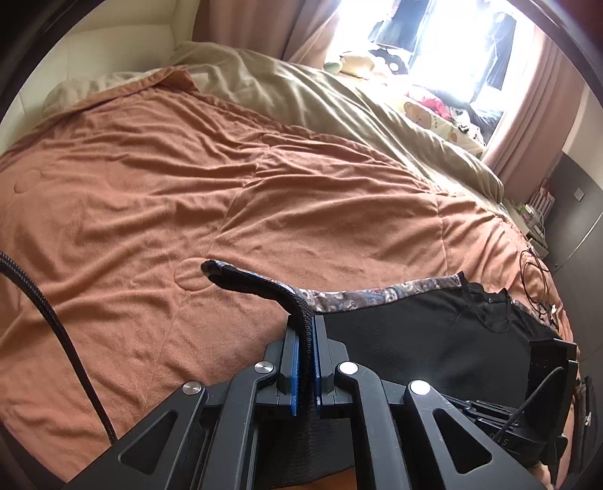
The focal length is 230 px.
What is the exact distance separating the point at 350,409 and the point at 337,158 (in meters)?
0.487

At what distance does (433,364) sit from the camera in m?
0.238

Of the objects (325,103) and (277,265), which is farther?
(325,103)

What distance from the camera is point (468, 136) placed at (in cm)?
104.0

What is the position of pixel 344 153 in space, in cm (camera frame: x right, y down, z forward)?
(9.3, -24.8, 48.0)

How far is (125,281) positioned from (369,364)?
0.292m

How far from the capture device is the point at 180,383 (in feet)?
0.560

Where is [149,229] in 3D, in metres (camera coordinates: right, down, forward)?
(-0.200, -0.043, 0.253)

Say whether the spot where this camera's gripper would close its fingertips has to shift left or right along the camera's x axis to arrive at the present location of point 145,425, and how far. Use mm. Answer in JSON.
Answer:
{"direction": "left", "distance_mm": 48}

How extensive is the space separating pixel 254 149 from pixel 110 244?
310mm

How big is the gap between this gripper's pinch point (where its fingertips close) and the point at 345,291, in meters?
0.173

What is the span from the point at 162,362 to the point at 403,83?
1.689 m

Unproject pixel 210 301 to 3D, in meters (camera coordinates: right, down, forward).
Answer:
(-0.101, 0.042, 0.236)

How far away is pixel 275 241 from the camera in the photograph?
31.5cm

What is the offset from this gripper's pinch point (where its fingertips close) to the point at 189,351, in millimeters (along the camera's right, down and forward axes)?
(-110, 50, 64)

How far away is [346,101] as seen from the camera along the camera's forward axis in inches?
22.97

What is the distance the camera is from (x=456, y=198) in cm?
51.0

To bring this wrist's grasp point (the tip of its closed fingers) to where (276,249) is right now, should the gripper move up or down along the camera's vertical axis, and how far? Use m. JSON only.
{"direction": "up", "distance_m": 0.052}

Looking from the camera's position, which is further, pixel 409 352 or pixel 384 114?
pixel 384 114

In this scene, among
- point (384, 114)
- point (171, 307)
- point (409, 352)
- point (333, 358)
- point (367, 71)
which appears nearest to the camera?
point (333, 358)

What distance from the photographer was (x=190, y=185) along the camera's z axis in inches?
12.27

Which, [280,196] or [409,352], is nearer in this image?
[409,352]

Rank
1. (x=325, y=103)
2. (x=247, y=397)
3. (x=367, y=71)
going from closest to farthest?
(x=247, y=397) < (x=325, y=103) < (x=367, y=71)

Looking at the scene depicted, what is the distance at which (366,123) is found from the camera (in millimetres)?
568

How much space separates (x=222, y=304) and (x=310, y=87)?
2.159 feet

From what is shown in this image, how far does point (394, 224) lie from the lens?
38.6cm

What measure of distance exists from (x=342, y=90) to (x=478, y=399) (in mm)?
882
